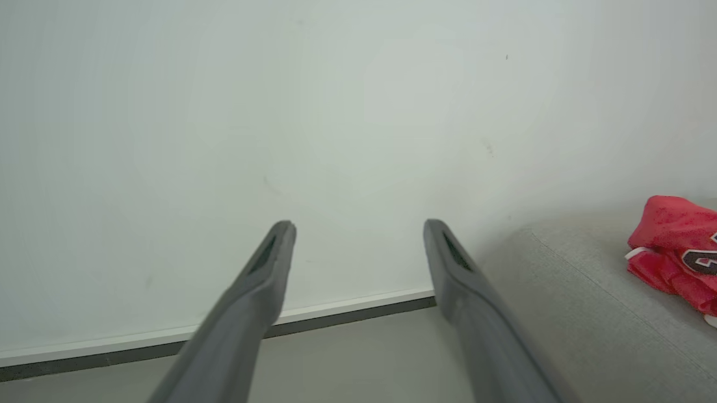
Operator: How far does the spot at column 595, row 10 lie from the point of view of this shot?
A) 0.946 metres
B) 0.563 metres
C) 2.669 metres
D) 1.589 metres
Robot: B
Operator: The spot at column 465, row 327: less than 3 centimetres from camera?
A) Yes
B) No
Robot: B
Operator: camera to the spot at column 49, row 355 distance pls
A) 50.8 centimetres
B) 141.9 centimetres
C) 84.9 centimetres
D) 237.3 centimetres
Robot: A
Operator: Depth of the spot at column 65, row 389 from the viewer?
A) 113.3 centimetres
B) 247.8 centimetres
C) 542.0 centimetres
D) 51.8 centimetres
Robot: D
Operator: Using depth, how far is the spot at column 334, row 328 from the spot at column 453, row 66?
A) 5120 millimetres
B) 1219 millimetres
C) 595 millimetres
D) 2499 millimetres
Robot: C
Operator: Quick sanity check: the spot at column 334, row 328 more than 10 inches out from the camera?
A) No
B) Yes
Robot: B
